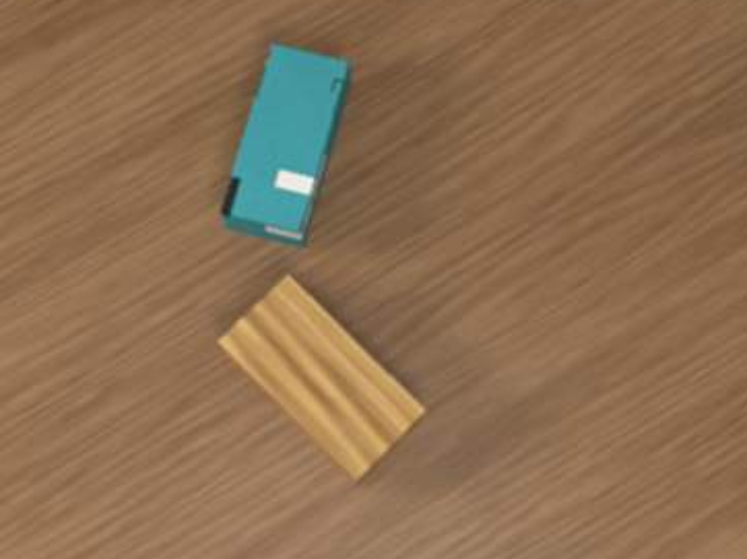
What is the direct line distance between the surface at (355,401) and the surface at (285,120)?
12.0 cm.
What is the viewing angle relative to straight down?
14°.
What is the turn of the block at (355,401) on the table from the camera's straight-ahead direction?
43°.
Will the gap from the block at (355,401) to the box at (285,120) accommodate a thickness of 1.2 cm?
Yes.
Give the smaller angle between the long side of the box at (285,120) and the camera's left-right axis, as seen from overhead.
75°.
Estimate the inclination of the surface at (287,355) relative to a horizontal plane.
0°.
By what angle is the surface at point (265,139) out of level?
0°.
